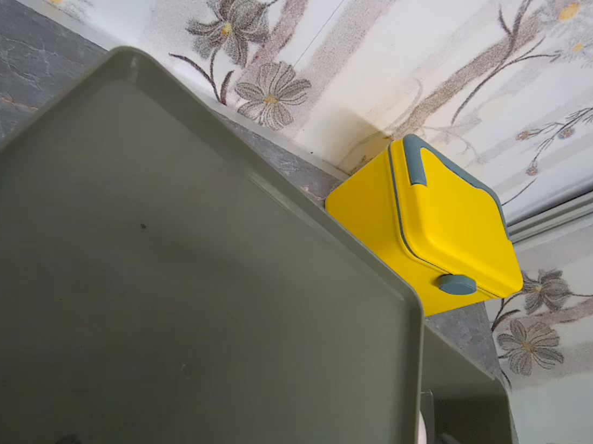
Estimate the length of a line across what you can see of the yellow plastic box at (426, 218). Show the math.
True size ≈ 23.7 cm
Opposite edges: (371, 160), (502, 297)
Size in the image = √((502 - 371)² + (297 - 160)²) = 190 px
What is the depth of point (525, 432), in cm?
69.6
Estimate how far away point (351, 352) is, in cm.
16.9
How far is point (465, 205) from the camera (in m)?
0.457
